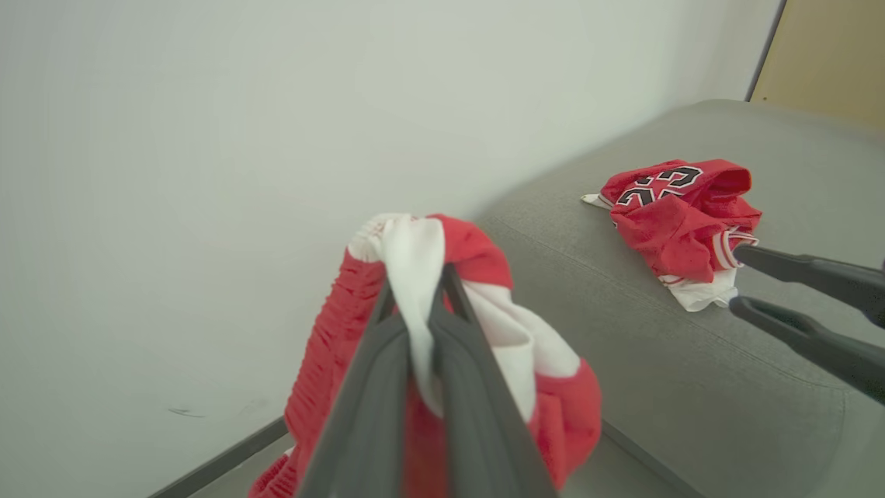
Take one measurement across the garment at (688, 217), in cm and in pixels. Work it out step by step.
Physical size ≈ 15.9 cm
Endpoints: (645, 260), (742, 167)
Apparent size = √((742 − 645)² + (260 − 167)²) = 134 px
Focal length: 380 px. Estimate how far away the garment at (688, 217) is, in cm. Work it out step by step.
Distance = focal length × physical size / apparent size = 380 × 15.9 / 134 = 45.1 cm
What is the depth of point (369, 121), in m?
0.534
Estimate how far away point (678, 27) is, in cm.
96.9
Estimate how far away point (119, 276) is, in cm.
41.4
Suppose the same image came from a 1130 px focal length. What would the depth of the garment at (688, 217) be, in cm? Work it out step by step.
Distance = focal length × physical size / apparent size = 1130 × 15.9 / 134 = 134.1 cm
